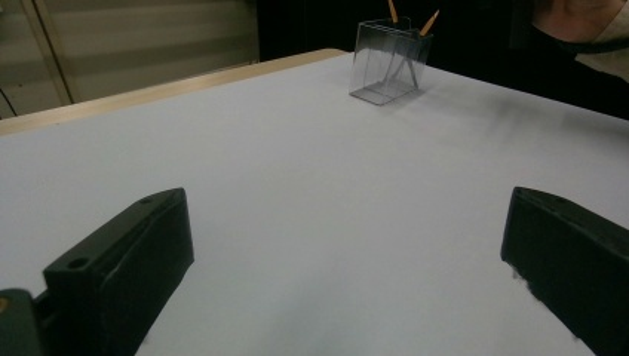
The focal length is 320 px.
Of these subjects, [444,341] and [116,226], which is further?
[444,341]

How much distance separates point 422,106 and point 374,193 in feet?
0.796

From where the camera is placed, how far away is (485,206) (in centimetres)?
29.3

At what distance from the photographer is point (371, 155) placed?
34.9 cm

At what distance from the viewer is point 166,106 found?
1.319ft

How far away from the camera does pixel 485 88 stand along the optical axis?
56.9cm

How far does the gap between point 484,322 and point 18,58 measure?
1.534m

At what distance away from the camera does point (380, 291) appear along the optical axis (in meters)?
0.210

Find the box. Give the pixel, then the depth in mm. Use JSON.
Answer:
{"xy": [389, 63], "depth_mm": 429}

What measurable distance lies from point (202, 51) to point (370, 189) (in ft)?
5.344

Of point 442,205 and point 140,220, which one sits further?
point 442,205

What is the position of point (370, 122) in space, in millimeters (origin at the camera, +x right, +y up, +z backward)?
(71, 72, -415)

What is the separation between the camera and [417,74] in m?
0.508

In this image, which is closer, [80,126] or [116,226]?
[116,226]

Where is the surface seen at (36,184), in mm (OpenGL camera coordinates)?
(-229, -5, -263)

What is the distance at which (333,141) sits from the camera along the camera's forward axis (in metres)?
0.365

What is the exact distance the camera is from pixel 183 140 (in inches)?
13.40

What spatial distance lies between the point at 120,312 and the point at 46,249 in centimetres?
20.4
